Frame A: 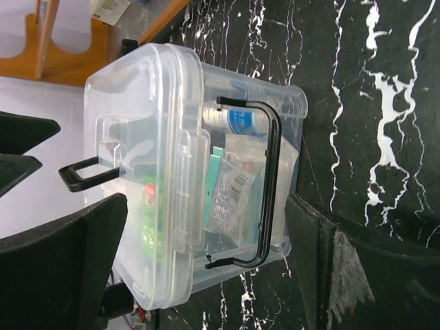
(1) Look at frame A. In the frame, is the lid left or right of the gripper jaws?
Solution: left
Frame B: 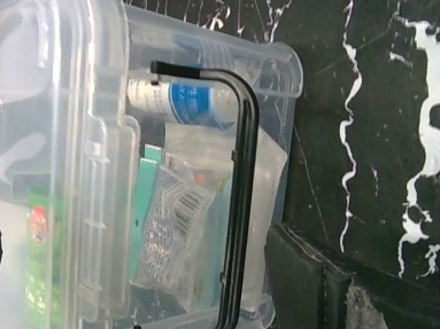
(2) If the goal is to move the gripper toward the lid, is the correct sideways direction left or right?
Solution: left
